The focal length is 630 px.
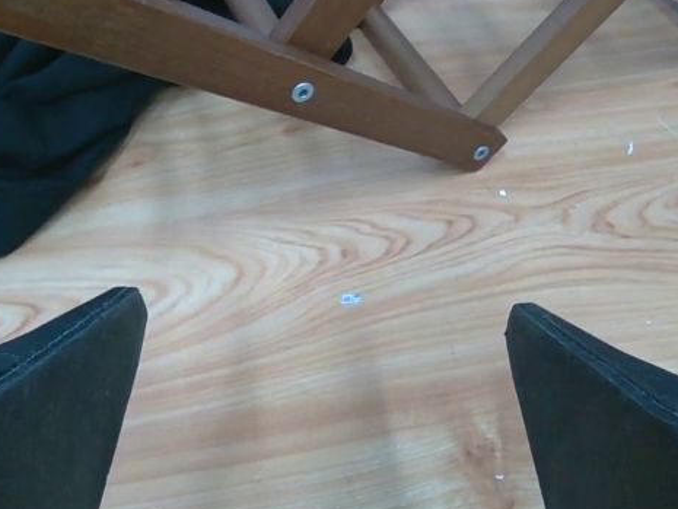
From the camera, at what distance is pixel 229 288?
25.8 cm

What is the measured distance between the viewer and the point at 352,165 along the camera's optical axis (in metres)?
0.29

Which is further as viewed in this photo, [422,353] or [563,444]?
[422,353]

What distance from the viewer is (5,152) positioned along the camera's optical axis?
258mm

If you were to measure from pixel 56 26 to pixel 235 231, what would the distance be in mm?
138

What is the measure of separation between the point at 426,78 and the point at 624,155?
95 mm

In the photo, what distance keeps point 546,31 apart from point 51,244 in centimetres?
22.6

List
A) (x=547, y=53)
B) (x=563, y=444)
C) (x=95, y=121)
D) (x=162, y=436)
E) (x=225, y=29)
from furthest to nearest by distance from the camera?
1. (x=95, y=121)
2. (x=547, y=53)
3. (x=162, y=436)
4. (x=225, y=29)
5. (x=563, y=444)

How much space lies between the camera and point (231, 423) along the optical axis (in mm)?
229

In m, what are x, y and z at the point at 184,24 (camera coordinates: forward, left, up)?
(0.158, 0.040, 0.059)

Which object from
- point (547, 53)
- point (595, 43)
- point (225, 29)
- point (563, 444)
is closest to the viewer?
point (563, 444)

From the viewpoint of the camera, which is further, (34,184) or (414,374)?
(34,184)

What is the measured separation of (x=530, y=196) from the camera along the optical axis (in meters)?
0.27

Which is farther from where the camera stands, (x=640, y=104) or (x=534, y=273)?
(x=640, y=104)

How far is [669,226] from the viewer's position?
0.856 ft

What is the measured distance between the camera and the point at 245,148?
0.974ft

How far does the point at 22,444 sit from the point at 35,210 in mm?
202

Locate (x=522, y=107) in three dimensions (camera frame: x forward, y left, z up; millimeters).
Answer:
(300, -88, 71)

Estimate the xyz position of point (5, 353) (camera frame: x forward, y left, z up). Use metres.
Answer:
(0.102, 0.055, -0.016)

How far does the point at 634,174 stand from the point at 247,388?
0.619 feet

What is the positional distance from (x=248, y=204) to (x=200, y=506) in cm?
12.6

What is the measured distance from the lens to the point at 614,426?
0.10m

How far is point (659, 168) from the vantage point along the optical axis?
277mm
